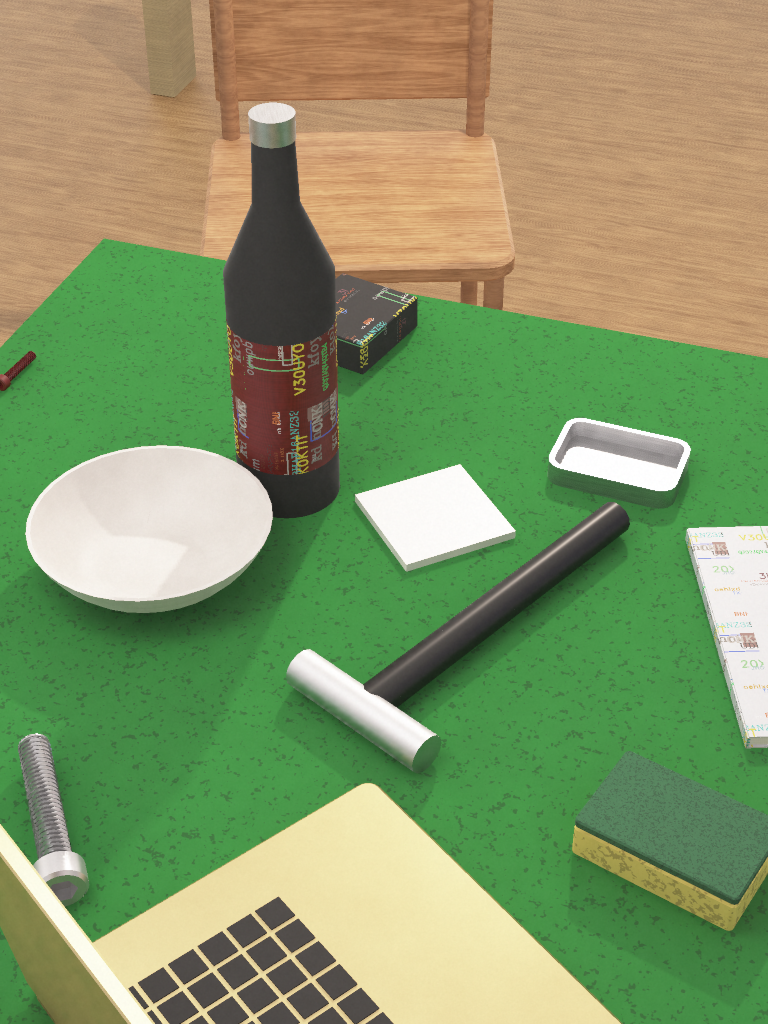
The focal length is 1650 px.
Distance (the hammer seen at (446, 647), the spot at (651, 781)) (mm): 168
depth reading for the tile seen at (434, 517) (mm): 1194
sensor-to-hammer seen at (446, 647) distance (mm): 1065
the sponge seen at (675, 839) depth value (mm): 933
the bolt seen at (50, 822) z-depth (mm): 951
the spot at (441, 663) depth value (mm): 1061
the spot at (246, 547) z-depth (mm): 1147
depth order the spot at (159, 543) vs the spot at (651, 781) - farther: spot at (159, 543)
